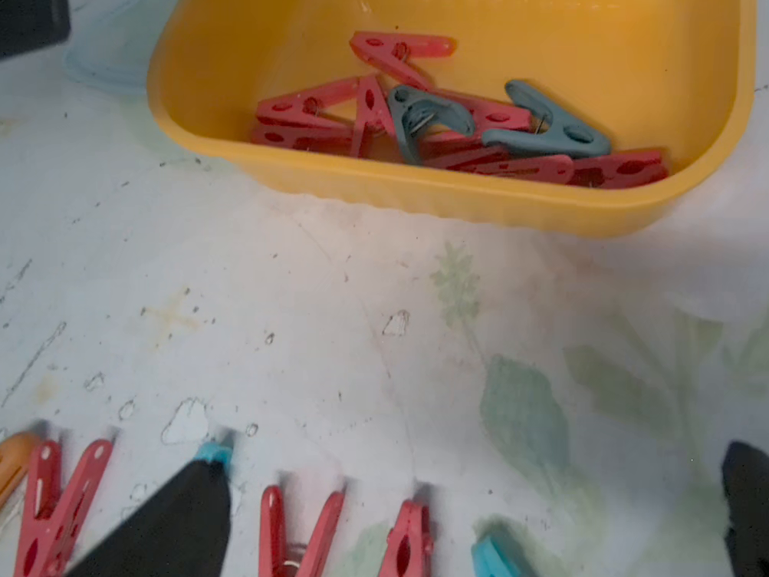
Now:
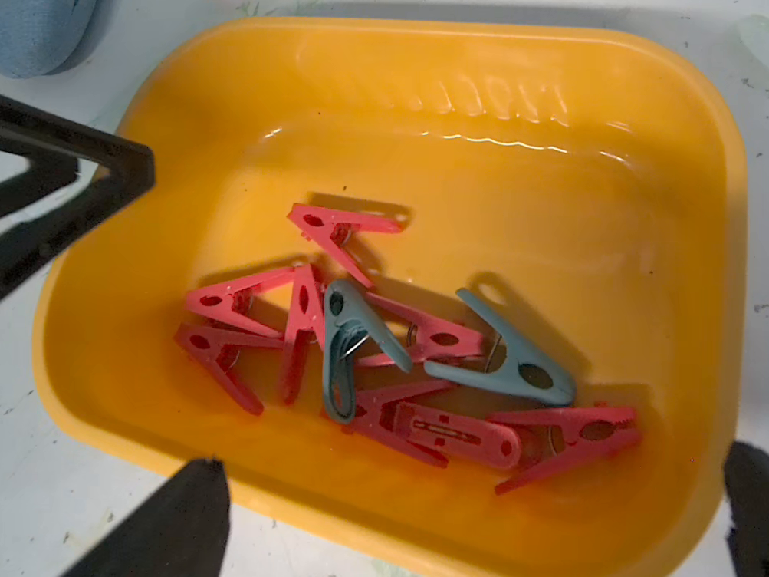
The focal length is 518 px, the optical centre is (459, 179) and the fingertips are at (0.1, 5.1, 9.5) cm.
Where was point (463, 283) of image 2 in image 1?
[505, 88]
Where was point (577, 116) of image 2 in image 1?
out of view
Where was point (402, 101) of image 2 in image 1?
out of view
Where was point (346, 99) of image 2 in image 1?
out of view
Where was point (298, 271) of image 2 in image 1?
[362, 80]
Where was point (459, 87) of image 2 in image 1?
out of view
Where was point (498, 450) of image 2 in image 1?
[554, 171]
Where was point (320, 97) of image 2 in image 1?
out of view
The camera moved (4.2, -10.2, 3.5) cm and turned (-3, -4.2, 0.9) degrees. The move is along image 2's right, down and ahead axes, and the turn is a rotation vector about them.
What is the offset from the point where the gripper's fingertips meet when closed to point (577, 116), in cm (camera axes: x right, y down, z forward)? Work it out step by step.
Same point in image 1: out of view, so can't triangulate
Depth by eye ≈ 22.7 cm
Right of the camera ≈ 5.2 cm
Down from the camera ≈ -2.6 cm
From the fingertips = (right, down, depth) − fingertips = (5.2, -2.6, 22.7) − (0.1, 5.1, 9.5) = (5.1, -7.7, 13.2) cm
Would closing now pinch that exact spot? no
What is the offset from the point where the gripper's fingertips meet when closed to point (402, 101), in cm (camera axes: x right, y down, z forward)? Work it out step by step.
Same point in image 1: out of view, so can't triangulate
Depth by eye ≈ 25.3 cm
Right of the camera ≈ -2.8 cm
Down from the camera ≈ -3.5 cm
From the fingertips = (right, down, depth) − fingertips = (-2.8, -3.5, 25.3) − (0.1, 5.1, 9.5) = (-2.9, -8.6, 15.8) cm
Would closing now pinch that exact spot? no
